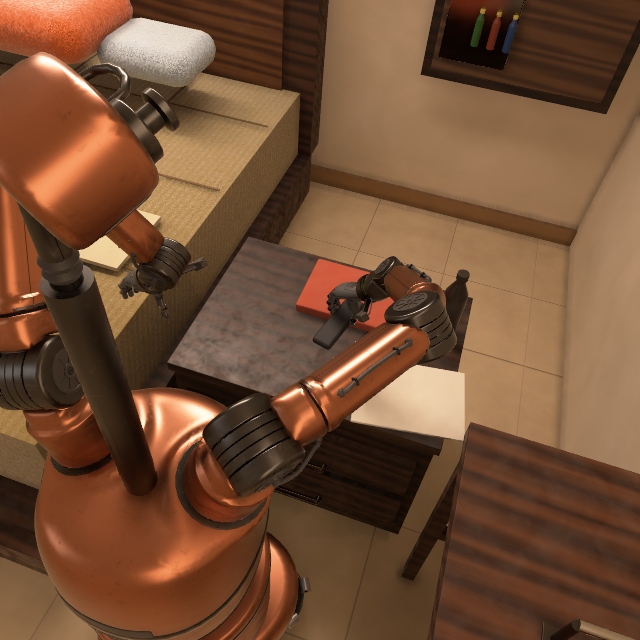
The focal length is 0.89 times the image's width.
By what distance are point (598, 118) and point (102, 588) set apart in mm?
2422

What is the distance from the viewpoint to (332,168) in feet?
9.568

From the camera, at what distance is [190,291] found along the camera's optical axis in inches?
75.34

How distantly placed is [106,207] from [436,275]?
2235 mm

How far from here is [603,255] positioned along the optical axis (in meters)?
2.182

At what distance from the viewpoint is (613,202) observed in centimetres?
225.5

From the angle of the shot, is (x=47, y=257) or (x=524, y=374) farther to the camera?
(x=524, y=374)

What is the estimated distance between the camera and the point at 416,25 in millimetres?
2307

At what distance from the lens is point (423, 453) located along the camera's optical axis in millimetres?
1370

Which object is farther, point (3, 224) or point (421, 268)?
point (421, 268)

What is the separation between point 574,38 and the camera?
6.810 feet

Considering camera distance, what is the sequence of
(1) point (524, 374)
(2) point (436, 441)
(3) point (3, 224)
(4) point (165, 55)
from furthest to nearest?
(1) point (524, 374) > (4) point (165, 55) > (2) point (436, 441) > (3) point (3, 224)

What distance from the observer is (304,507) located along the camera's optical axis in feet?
5.992

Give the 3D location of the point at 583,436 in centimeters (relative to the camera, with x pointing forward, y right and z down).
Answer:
(182.5, 84.0, 37.2)

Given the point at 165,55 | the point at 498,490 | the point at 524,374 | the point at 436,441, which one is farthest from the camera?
the point at 524,374

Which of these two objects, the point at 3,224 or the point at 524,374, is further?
the point at 524,374

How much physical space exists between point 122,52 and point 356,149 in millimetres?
1171

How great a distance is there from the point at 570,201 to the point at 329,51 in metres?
1.283

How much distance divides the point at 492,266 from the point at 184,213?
146.4 centimetres

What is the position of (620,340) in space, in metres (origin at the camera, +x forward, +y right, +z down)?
(1.748, 0.918, 0.063)

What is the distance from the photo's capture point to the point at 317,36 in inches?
89.25

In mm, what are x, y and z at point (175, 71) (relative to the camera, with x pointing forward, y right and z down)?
(2011, -508, -873)

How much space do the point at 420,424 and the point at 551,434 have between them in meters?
0.950
